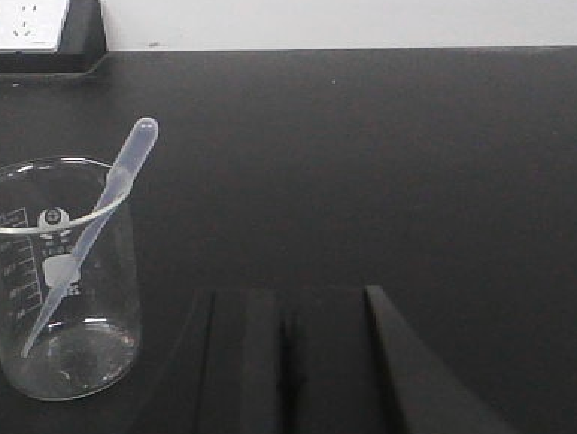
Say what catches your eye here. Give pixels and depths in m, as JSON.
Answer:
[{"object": "black bench", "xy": [483, 185], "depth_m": 0.535}]

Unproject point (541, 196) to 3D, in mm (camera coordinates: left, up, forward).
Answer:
(-178, 15, 519)

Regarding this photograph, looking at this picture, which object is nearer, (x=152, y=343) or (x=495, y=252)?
(x=152, y=343)

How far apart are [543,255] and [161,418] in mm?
402

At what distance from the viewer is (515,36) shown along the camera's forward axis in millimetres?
847

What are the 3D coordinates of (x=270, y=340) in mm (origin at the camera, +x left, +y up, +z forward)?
(2, -16, 101)

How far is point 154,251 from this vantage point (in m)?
0.470

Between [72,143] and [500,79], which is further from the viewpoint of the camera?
[500,79]

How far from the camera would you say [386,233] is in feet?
1.577

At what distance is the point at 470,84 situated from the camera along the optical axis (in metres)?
0.731

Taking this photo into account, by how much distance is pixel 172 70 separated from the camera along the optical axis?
0.802m

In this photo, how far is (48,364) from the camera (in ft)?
1.138

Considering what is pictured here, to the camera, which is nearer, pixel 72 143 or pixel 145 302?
pixel 145 302

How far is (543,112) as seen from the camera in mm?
658

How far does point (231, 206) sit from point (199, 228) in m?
0.037

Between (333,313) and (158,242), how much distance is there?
1.245ft

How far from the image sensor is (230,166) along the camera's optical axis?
580mm

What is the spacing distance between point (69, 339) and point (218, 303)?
0.254 metres
